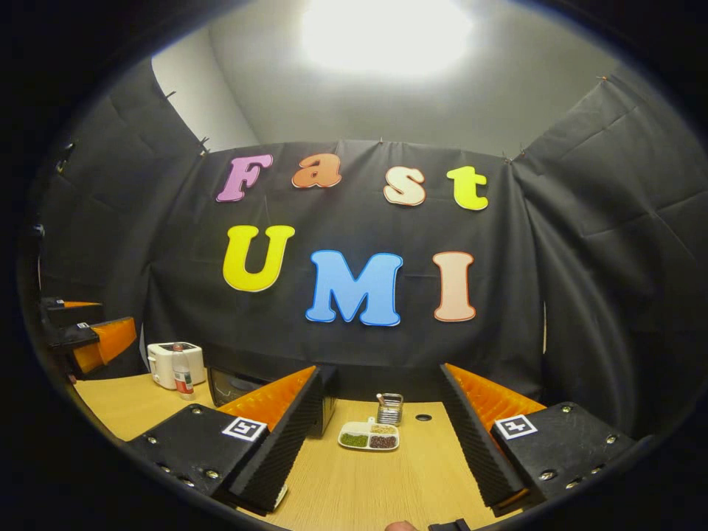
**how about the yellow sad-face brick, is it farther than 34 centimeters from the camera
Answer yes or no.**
There isn't a yellow sad-face brick in this view.

